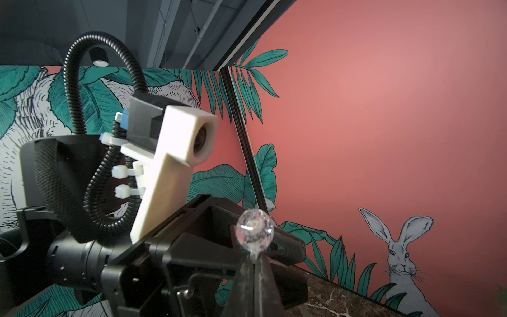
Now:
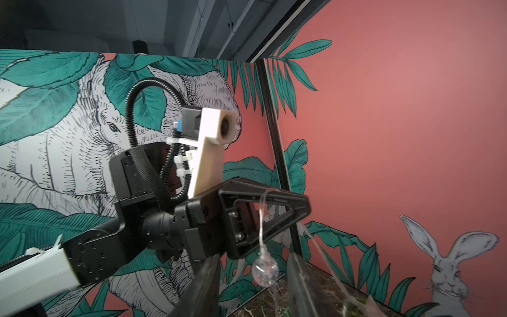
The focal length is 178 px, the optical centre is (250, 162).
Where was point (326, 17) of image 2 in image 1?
[281, 29]
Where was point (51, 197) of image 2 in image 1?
out of view
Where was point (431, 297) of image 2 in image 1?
[389, 278]
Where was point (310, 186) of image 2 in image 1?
[281, 189]
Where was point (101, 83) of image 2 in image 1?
[45, 99]
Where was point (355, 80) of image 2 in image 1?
[311, 87]
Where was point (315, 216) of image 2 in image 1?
[288, 216]
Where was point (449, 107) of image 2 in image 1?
[387, 109]
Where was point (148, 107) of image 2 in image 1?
[105, 122]
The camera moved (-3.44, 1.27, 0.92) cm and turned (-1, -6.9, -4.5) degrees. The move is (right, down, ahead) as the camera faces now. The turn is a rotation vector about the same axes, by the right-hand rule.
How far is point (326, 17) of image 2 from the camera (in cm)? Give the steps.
Same point in image 1: (281, 29)
Lens distortion: small, but non-square pixels can throw off triangulation
Depth by eye ≈ 58.8 cm
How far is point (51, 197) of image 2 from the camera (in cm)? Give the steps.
Same point in image 1: out of view, so can't triangulate
Depth by eye ≈ 49.3 cm
